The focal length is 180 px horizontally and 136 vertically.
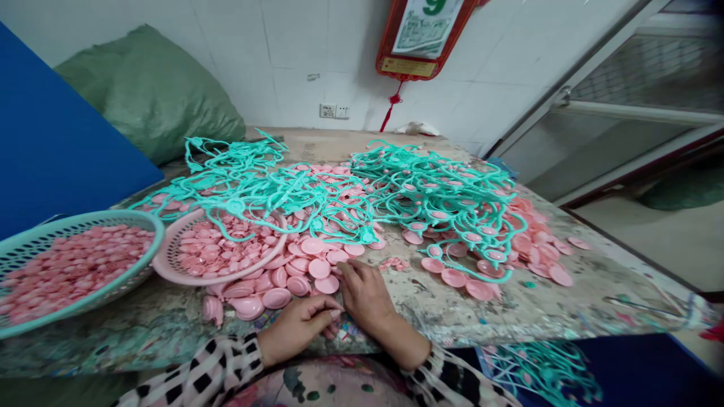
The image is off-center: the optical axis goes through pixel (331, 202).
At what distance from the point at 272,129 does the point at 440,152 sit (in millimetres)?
976

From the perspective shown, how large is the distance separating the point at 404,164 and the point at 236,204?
0.47m

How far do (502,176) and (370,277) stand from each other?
466mm

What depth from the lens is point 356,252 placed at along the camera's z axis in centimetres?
38.7

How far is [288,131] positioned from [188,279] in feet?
3.46

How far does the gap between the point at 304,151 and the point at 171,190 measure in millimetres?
532

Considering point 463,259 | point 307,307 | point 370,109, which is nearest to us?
point 307,307

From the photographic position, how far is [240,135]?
764 mm

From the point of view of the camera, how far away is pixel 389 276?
0.37 meters

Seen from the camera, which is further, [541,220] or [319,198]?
[541,220]

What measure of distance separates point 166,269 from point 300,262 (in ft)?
0.70

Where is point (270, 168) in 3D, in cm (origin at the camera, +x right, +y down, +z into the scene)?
(-23.1, -17.0, 67.5)

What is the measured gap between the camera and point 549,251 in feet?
1.43

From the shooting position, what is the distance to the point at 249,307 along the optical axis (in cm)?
29.7

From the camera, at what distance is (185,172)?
0.62 metres

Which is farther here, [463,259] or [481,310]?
[463,259]

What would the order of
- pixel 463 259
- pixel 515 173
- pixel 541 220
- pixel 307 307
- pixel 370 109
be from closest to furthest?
1. pixel 307 307
2. pixel 463 259
3. pixel 541 220
4. pixel 370 109
5. pixel 515 173

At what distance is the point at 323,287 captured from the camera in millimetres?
320

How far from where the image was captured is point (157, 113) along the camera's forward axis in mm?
496

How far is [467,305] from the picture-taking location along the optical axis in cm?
33.3

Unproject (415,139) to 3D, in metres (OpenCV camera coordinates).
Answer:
(0.495, -0.494, 1.060)

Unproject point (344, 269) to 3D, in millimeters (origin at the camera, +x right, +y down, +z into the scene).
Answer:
(23, 161, 319)

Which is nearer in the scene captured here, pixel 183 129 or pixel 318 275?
pixel 318 275
